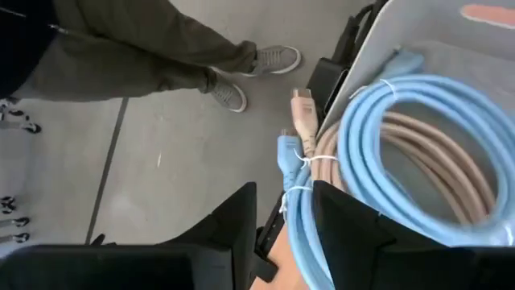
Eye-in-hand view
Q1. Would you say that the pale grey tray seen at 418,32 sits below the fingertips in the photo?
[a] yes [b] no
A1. [b] no

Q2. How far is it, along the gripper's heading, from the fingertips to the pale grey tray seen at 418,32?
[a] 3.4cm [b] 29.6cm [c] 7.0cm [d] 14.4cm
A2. [d] 14.4cm

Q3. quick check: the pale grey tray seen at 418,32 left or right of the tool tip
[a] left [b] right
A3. [b] right

